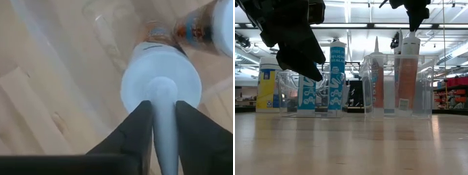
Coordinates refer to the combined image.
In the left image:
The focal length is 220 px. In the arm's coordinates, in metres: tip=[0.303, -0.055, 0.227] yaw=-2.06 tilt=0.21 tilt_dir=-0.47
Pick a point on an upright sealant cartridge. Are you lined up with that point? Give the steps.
Upright sealant cartridge: at (160, 87)
Going straight down, the gripper lands at: (164, 109)
Error right in the picture ≈ -0.002 m
Error up in the picture ≈ 0.009 m
Picture right, in the arm's axes = (cos(yaw), sin(yaw)) = (cos(-2.06), sin(-2.06)) = (-0.470, -0.883)
Picture up, in the arm's axes = (-sin(yaw), cos(yaw)) = (0.883, -0.470)
Move = error right × picture right + error up × picture up = -0.002 × (-0.470, -0.883) + 0.009 × (0.883, -0.470) = (0.009, -0.002) m
Goal = tip + move = (0.303, -0.055) + (0.009, -0.002) = (0.312, -0.057) m
Length of the move = √(0.009² + (-0.002)²) = 0.009 m
Lined up (within 0.02 m)? 0.009 < 0.02, so yes
